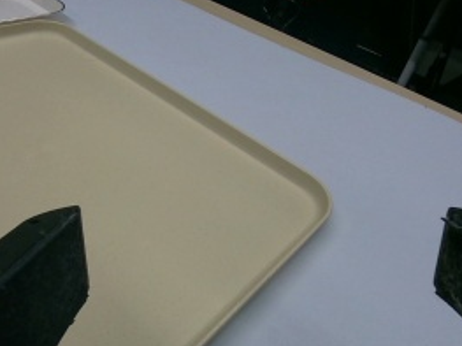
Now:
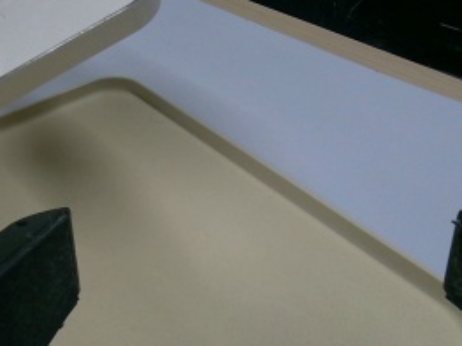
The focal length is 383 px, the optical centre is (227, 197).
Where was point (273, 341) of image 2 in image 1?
[168, 202]
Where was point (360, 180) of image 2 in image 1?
[255, 113]
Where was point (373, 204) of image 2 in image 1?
[262, 128]
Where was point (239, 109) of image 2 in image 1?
[161, 59]
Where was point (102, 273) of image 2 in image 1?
[28, 154]
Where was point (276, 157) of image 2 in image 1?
[188, 93]
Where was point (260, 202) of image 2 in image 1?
[170, 119]
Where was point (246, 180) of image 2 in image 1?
[161, 104]
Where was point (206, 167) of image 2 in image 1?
[127, 93]
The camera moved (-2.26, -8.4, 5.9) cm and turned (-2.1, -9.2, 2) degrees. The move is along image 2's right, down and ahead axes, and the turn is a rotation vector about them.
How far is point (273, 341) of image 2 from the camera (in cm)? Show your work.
In image 1: (168, 202)
Lens distortion: small
Corrected for the turn = (168, 202) rotated by (2.1, 9.2, -2) degrees = (230, 189)
Shift in y = 189 − 341 = -152 px
Pixels from centre = 189 − 197 = -8 px
Depth = (focal length × move down − pixels from centre × move ahead) / shift = (383 × (-8.4) − (-8) × 5.9) / (-152) = (-3217.2 − (-47.2)) / (-152) = -3170 / (-152) = 20.9 cm
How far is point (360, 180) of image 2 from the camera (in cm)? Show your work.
In image 1: (255, 113)
Lens distortion: small
Corrected for the turn = (255, 113) rotated by (2.1, 9.2, -2) degrees = (315, 94)
Shift in y = 94 − 180 = -86 px
Pixels from centre = 94 − 197 = -103 px
Depth = (focal length × move down − pixels from centre × move ahead) / shift = (383 × (-8.4) − (-103) × 5.9) / (-86) = (-3217.2 − (-607.7)) / (-86) = -2609.5 / (-86) = 30.3 cm
